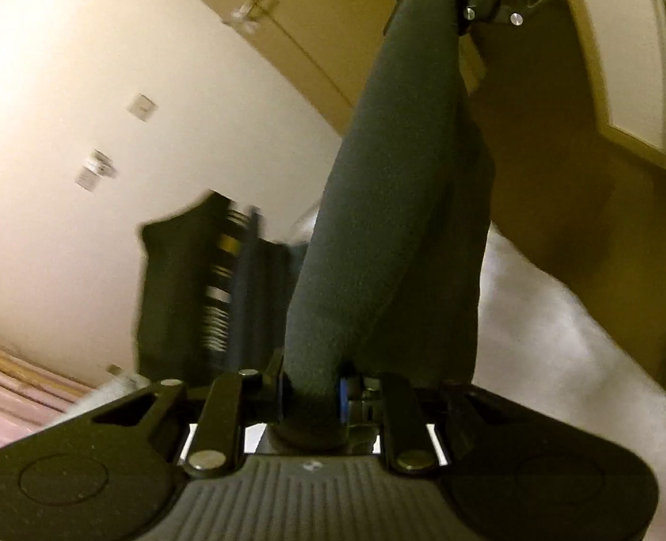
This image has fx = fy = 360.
Please tell me the depth of the surface at column 614, row 363 as seen from the camera. In m, please. Digits only.
0.350
Estimate how far from the lens the surface at column 297, row 0 is. In m, please. Digits only.
1.164
State how much farther from the camera the surface at column 90, row 346 is than the surface at column 516, row 316. In m, please. Digits only.
1.291
Of the surface at column 529, row 218 and the surface at column 70, row 274, which lies nearer to the camera?
surface at column 529, row 218
Judging from the image, how far is the surface at column 90, row 346 from the surface at column 472, row 454, in m? Digits only.
2.298
Checking: how far is the surface at column 472, row 454 from my camera right now, in m? Digits only.
0.061
What's the straight distance from the surface at column 70, row 274 over to the surface at column 529, row 218, in m? Digits only.
2.131
